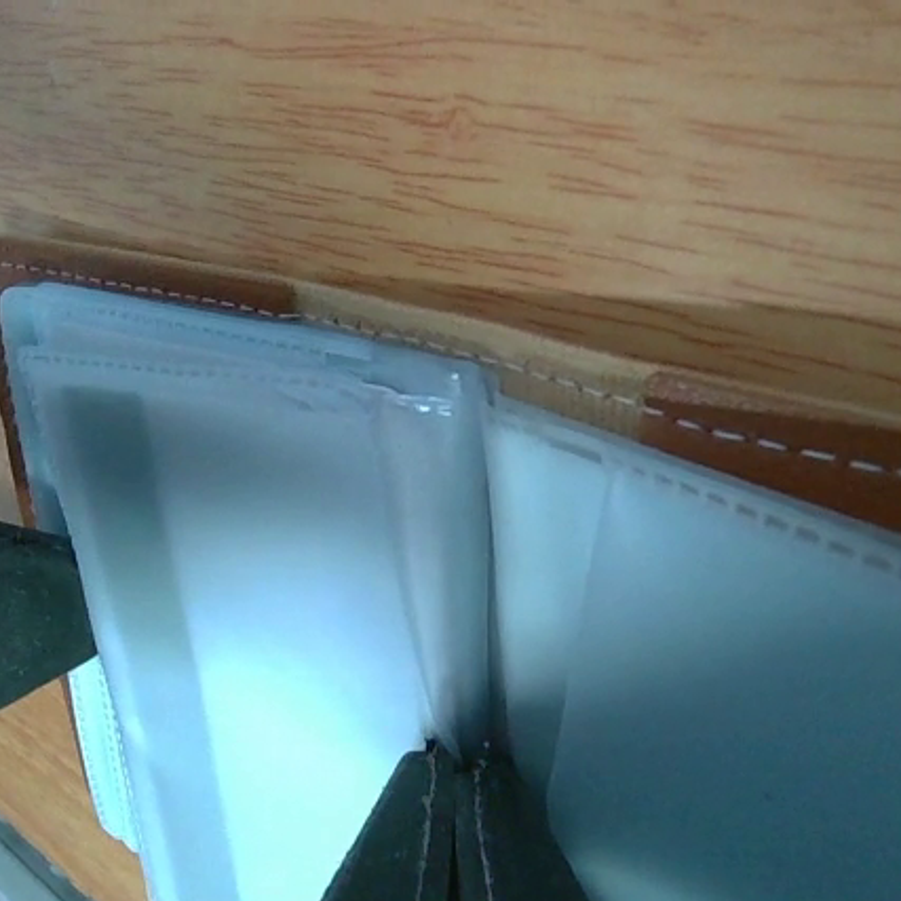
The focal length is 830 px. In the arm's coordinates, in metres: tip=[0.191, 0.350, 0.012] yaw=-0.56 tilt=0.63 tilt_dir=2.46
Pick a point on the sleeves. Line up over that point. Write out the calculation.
Sleeves: pixel (266, 612)
Where the gripper would land: (475, 775)
Offset right in the picture ≈ -0.021 m
Offset up in the picture ≈ 0.020 m
Picture right, in the arm's axes = (cos(yaw), sin(yaw)) = (cos(-0.56), sin(-0.56)) = (0.847, -0.531)
Picture up, in the arm's axes = (-sin(yaw), cos(yaw)) = (0.531, 0.847)
Move = offset right * picture right + offset up * picture up = -0.021 * (0.847, -0.531) + 0.020 * (0.531, 0.847) = (-0.007, 0.028) m
New position = tip + move = (0.191, 0.350) + (-0.007, 0.028) = (0.184, 0.378) m
Distance to move = sqrt((-0.007)^2 + 0.028^2) = 0.029 m
Lined up before the move (within 0.02 m)? 0.029 >= 0.02, so no
